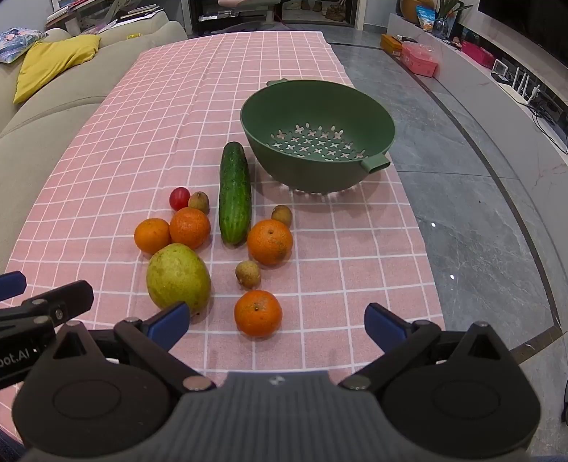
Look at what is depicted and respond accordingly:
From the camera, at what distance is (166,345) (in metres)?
0.100

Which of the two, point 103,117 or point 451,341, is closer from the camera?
point 451,341

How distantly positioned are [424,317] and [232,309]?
0.208 m

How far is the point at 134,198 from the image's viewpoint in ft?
1.129

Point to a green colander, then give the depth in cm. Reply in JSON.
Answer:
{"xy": [318, 141], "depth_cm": 40.9}

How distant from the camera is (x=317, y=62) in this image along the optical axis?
0.611m

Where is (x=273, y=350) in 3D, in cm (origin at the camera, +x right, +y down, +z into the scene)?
(-0.9, 11.4, 24.2)

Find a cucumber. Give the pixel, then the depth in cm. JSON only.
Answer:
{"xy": [235, 192], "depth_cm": 30.4}

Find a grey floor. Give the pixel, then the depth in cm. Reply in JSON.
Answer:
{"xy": [481, 213], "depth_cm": 86.9}

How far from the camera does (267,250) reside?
0.877ft

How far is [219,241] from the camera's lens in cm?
30.7

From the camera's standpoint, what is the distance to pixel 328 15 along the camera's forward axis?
2.487 meters

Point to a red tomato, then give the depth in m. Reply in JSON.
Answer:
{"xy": [179, 198], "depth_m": 0.318}

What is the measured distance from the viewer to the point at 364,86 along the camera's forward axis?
4.498 feet

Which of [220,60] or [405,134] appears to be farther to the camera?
[405,134]

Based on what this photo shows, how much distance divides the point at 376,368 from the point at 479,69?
191.6 centimetres

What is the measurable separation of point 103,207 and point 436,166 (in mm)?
1155

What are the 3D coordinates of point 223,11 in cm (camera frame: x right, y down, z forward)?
(-55.3, -207.4, 188.8)

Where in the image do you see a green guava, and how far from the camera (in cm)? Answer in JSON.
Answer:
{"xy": [178, 277], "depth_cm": 22.0}

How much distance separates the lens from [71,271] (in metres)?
0.278

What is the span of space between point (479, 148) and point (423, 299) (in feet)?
4.314

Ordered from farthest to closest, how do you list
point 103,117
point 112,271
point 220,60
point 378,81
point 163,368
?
point 378,81 → point 220,60 → point 103,117 → point 112,271 → point 163,368
